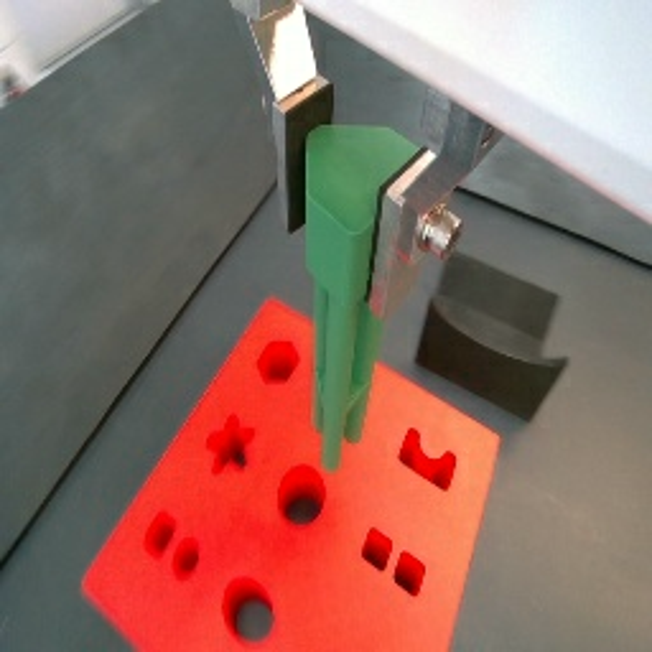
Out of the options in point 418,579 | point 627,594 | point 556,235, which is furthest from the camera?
point 556,235

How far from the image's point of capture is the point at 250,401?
0.338 metres

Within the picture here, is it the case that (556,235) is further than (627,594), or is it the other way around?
(556,235)

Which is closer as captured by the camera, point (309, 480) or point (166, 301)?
point (309, 480)

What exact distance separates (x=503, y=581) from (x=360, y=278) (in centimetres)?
28.2

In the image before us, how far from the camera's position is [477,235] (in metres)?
0.507

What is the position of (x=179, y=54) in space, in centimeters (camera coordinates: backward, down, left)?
(-44.8, -23.3, 15.7)

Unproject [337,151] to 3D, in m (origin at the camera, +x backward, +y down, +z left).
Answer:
(-0.137, -0.046, -0.007)

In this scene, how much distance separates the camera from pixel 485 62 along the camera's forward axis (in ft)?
0.230

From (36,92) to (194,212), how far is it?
16.3 centimetres

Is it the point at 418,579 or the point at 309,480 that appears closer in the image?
the point at 418,579

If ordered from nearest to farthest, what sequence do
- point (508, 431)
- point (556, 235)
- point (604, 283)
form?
point (508, 431) → point (604, 283) → point (556, 235)

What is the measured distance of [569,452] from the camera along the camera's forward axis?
1.208ft

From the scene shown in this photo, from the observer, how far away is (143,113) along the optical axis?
16.41 inches

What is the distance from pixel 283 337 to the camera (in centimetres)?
37.0

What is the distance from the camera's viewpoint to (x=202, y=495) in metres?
0.300

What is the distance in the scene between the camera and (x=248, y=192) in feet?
1.706

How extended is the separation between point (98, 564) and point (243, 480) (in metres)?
0.108

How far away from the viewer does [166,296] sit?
1.412 ft

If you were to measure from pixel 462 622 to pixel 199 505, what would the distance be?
21.1 centimetres

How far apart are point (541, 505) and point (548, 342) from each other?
0.144m

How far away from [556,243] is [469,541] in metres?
0.350

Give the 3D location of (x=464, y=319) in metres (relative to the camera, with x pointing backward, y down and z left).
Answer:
(-0.437, -0.008, -0.161)
